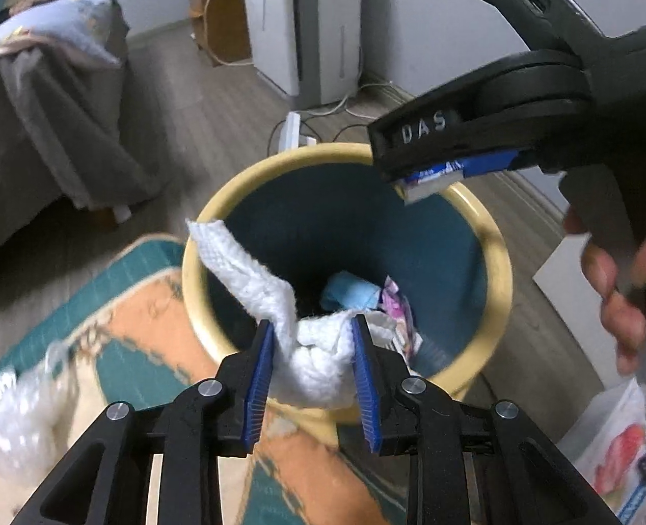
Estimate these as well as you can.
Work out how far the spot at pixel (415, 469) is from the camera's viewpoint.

Depth: 55 mm.

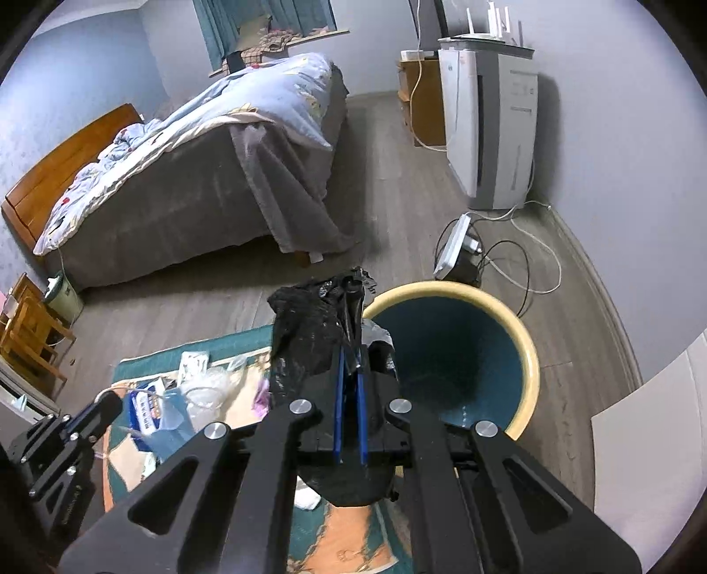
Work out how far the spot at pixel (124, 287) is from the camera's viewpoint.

Depth: 1036 mm.

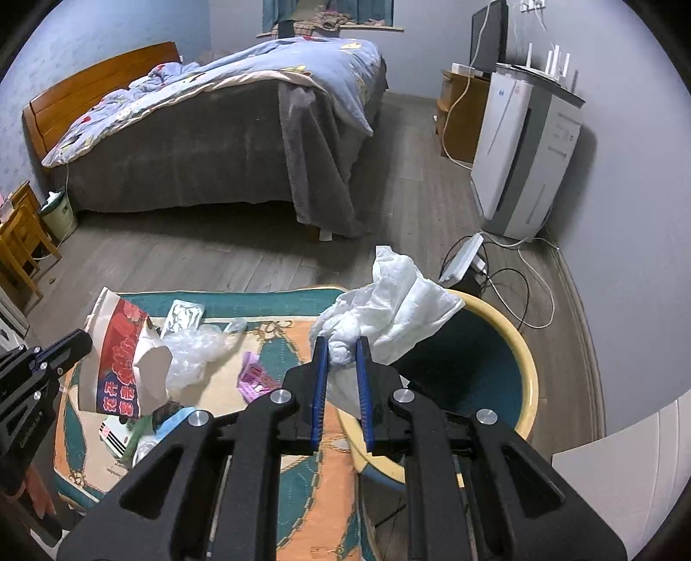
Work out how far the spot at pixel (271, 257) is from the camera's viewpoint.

Depth: 771 mm.

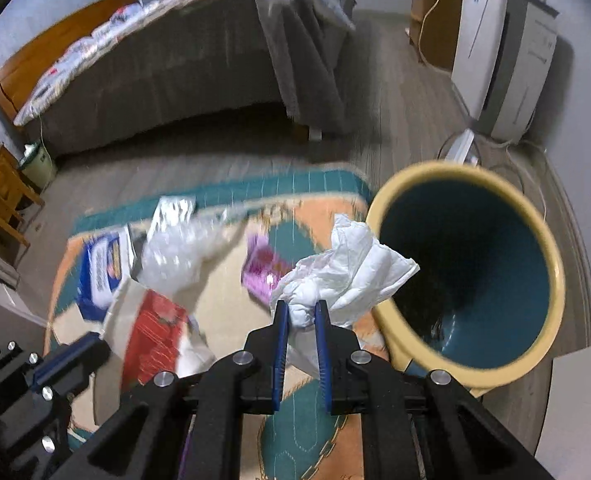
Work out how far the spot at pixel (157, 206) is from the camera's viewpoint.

Depth: 324 mm.

